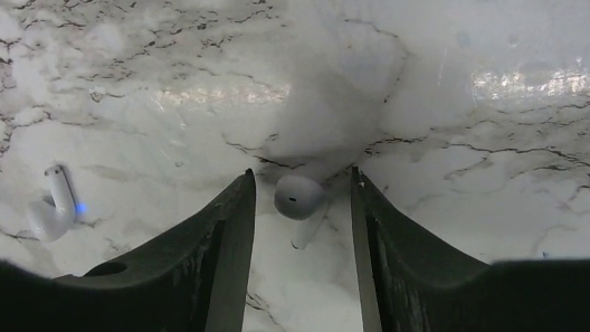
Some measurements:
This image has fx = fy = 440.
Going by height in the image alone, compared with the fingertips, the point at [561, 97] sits higher.
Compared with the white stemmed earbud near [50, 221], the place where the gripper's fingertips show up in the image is higher.
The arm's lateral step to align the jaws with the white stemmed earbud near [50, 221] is 0.10 m left.
